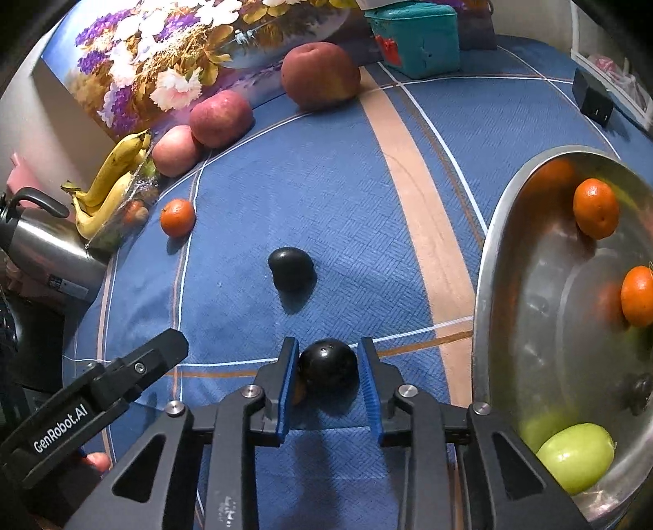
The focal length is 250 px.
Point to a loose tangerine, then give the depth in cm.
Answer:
(177,217), 20.5 cm

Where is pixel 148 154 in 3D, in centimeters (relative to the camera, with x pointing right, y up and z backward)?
(-24.4, 17.3, -24.9)

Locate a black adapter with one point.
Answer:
[591,100]

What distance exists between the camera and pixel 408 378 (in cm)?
11.4

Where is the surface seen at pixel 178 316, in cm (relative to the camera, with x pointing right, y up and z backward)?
(-12.9, -3.2, -19.1)

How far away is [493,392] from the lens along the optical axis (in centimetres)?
7.6

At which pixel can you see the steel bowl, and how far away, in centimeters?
(494, 261), 8.7 centimeters

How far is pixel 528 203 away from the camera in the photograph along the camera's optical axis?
95mm

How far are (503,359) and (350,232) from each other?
0.371 ft

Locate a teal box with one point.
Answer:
[414,36]

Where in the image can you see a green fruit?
[576, 456]

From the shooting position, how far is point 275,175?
19.6 cm

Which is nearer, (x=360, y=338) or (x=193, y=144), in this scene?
(x=360, y=338)

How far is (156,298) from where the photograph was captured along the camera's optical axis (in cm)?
21.2

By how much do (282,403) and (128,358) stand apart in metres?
0.079

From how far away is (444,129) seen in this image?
15.0 cm

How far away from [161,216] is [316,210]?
0.164 metres

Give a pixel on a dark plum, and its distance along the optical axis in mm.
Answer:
(329, 366), 112 mm

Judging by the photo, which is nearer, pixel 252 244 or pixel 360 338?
pixel 360 338

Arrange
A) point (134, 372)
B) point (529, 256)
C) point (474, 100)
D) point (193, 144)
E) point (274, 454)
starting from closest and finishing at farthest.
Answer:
1. point (134, 372)
2. point (529, 256)
3. point (274, 454)
4. point (474, 100)
5. point (193, 144)

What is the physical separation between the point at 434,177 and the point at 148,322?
0.283 metres

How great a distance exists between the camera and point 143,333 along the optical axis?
0.207 meters

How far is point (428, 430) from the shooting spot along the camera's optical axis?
0.058 metres
